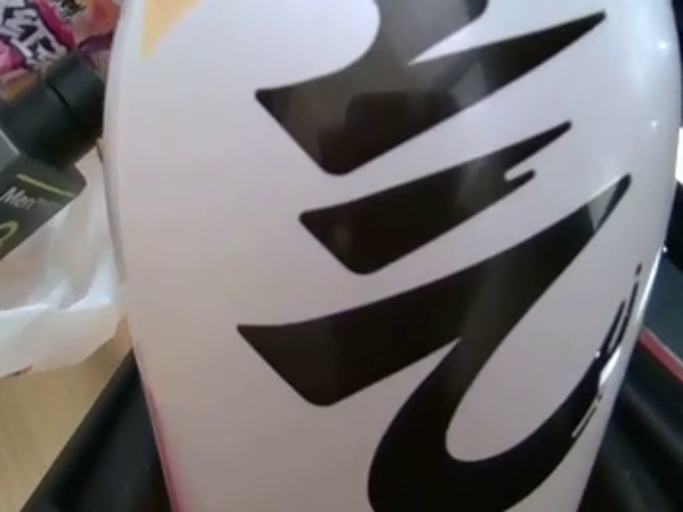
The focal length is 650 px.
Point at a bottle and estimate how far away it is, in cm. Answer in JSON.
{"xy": [394, 158], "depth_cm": 5.4}
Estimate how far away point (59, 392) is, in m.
0.367
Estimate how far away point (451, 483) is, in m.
0.069
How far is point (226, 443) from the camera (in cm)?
7.0
